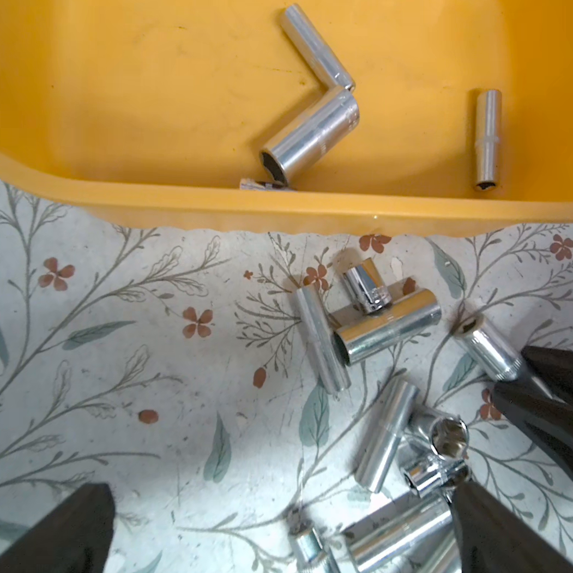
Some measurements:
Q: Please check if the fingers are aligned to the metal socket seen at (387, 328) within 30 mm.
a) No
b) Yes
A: a
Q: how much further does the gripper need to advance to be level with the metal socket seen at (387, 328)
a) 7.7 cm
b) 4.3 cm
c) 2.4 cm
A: a
